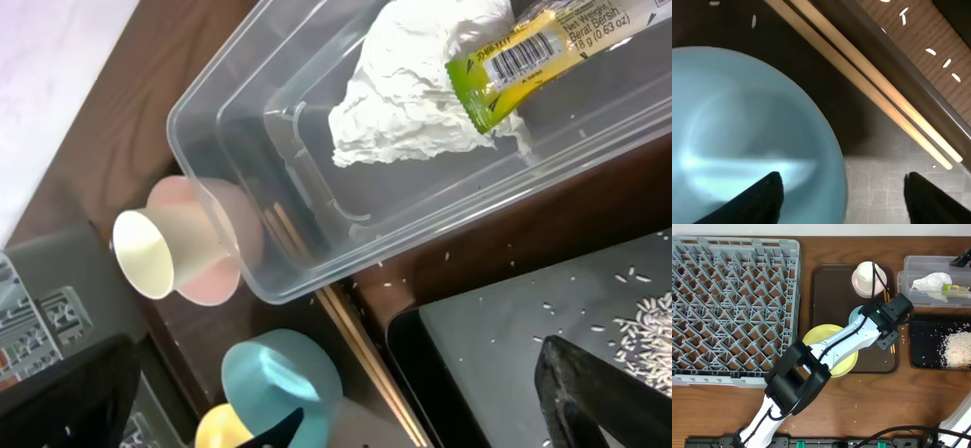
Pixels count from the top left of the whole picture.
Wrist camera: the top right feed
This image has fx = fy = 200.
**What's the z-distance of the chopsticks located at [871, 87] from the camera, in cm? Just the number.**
12.0

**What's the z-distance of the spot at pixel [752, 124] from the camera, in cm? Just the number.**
13.4

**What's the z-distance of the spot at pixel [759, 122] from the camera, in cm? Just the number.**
13.3

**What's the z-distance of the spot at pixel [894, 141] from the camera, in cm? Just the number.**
12.3

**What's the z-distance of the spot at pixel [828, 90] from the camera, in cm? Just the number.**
12.5

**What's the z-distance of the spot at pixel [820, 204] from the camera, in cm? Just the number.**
12.6

